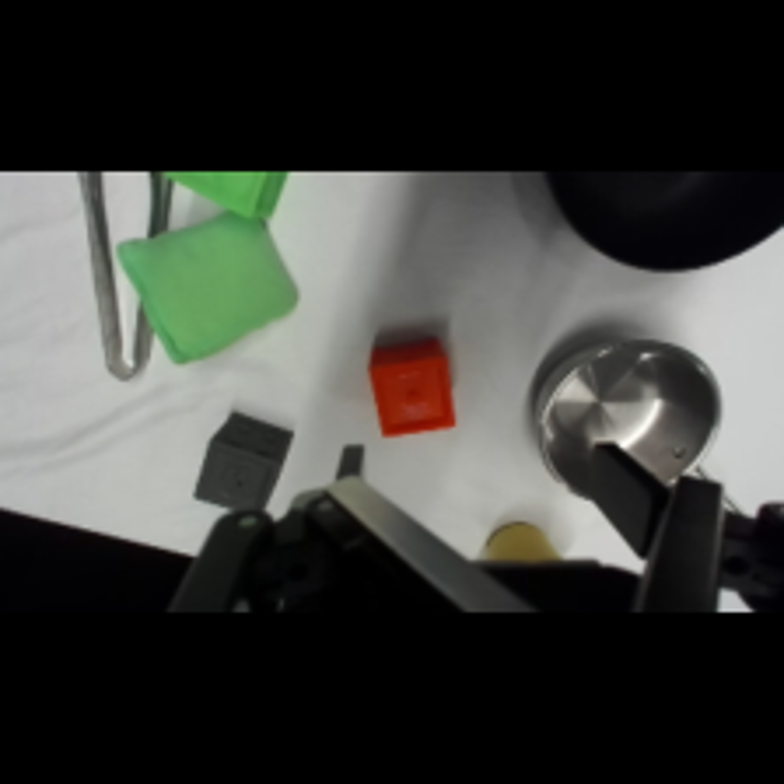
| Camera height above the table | 0.340 m |
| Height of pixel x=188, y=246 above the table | 0.046 m |
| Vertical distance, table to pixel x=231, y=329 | 0.048 m |
